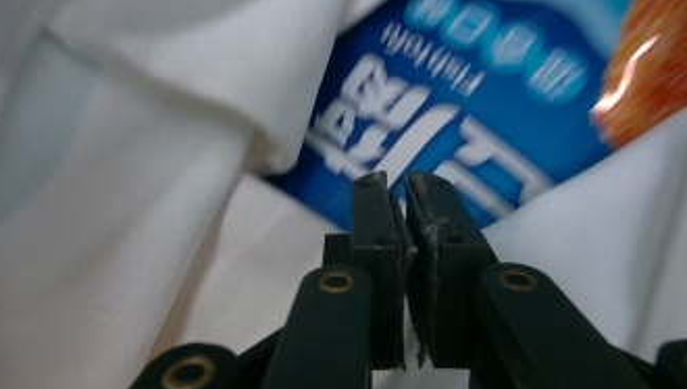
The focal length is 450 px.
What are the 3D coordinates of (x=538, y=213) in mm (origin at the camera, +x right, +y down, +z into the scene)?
(48, 5, 109)

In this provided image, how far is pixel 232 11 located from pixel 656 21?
129 millimetres

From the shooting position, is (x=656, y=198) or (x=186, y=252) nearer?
(x=656, y=198)

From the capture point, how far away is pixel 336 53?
0.506 ft

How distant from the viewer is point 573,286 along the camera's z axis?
0.347 feet

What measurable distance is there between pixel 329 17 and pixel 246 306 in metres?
0.092

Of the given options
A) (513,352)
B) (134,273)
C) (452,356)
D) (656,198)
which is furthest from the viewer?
(134,273)

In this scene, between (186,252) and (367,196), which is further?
(186,252)

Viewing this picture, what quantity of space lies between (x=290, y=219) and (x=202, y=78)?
4.9 centimetres

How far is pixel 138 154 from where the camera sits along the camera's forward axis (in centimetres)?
13.5

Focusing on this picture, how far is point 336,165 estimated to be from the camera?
14.1cm

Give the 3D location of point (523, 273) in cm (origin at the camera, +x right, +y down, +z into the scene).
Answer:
(2.8, 1.2, 7.0)

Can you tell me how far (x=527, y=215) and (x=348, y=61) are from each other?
0.079 m

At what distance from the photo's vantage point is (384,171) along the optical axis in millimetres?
124

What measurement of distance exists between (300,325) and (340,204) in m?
0.078

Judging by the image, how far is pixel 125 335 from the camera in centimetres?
12.9

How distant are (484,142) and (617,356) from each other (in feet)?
0.285

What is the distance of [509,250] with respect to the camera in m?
0.103

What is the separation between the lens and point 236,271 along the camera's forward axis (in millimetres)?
131

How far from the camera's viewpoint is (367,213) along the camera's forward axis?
9.0 cm

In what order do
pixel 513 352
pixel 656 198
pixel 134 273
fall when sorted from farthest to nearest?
pixel 134 273, pixel 656 198, pixel 513 352

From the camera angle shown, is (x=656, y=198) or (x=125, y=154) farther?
(x=125, y=154)

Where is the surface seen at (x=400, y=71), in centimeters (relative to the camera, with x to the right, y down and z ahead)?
(1.8, -3.9, 14.3)
